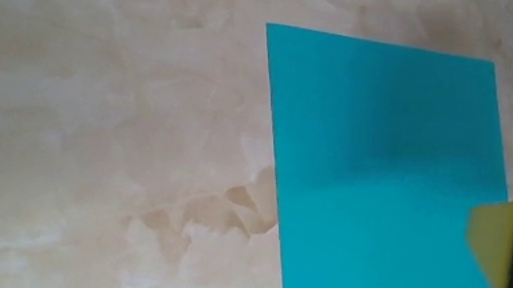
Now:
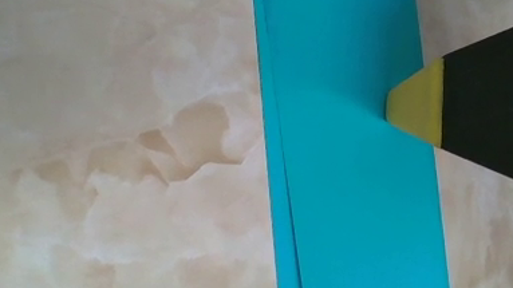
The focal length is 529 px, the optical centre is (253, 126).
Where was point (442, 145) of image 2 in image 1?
moved
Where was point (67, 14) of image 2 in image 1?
[174, 82]
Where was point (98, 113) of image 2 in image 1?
[195, 169]
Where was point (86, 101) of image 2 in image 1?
[186, 158]
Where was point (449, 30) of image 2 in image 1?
[499, 101]
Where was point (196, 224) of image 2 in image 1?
[271, 274]
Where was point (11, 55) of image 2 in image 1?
[129, 117]
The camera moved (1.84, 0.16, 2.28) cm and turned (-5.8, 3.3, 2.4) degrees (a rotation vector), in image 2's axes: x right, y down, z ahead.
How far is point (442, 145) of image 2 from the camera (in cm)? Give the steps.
Match in image 1: it moved, so can't triangulate
Depth ≈ 20.5 cm
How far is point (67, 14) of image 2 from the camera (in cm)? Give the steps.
Match in image 1: (174, 82)
Lens distortion: small
Corrected for the turn = (174, 82) rotated by (5.8, -3.3, -2.4) degrees = (138, 31)
Shift in x = 138 - 67 = 71 px
Pixels from centre = 138 - 253 = -115 px
Depth = (focal length * move right - pixels from centre * move ahead) / shift = (529 * 1.84 - (-115) * 2.28) / 71 = (973.36 - (-262.2)) / 71 = 1235.56 / 71 = 17.4 cm
